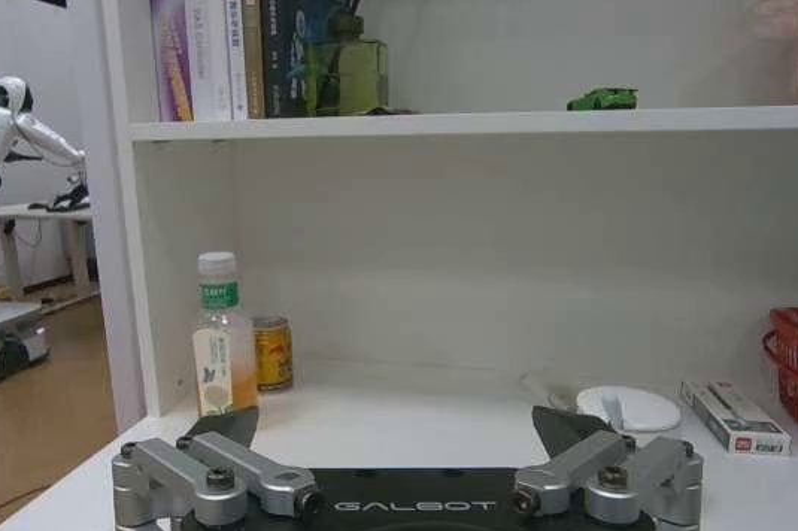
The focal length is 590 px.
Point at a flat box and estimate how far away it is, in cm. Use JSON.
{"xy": [733, 416], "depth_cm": 63.8}
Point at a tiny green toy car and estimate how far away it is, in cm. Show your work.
Location: (601, 99)
Edges: (570, 100), (637, 98)
Span in the image = sqrt((637 - 570)^2 + (100 - 98)^2) = 67 px
True span ≈ 6.9 cm
Distance = focal length * true span / span in the image = 590 * 6.9 / 67 = 60.8 cm
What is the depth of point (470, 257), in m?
0.814
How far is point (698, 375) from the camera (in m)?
0.774
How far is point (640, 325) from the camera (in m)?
0.779
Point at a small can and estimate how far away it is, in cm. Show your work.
Location: (272, 352)
Edges: (271, 317), (277, 390)
Span in the image = sqrt((277 - 271)^2 + (390 - 317)^2) = 73 px
True span ≈ 9.6 cm
Distance = focal length * true span / span in the image = 590 * 9.6 / 73 = 77.6 cm
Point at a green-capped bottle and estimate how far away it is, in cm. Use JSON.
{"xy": [222, 349], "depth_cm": 63.6}
